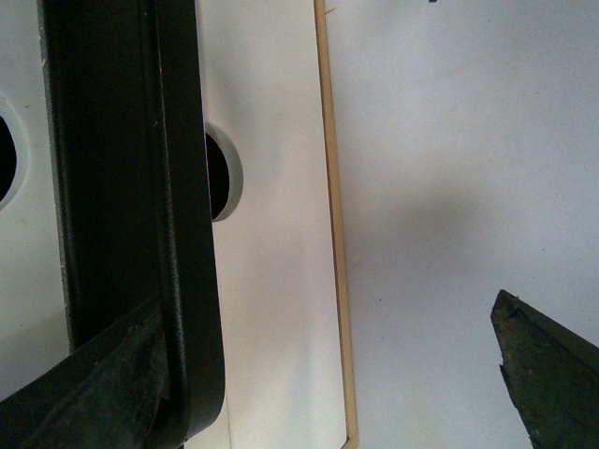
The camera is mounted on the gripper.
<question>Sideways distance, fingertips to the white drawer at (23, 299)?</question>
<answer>7.6 centimeters to the left</answer>
